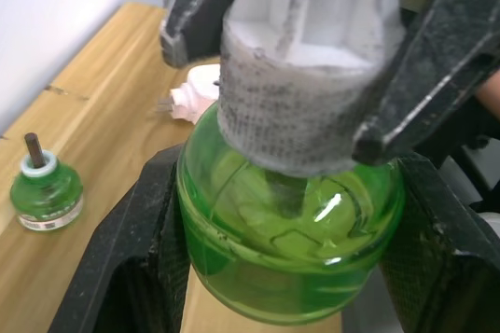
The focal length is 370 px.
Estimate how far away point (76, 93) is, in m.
0.367
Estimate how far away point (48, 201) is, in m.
0.242
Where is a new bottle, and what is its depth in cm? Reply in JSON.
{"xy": [289, 228], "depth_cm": 6.0}
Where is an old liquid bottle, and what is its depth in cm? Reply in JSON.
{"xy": [47, 195], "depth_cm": 24.2}
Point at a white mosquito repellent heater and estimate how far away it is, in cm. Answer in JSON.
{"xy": [196, 92], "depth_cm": 33.5}
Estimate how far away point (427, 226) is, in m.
0.062
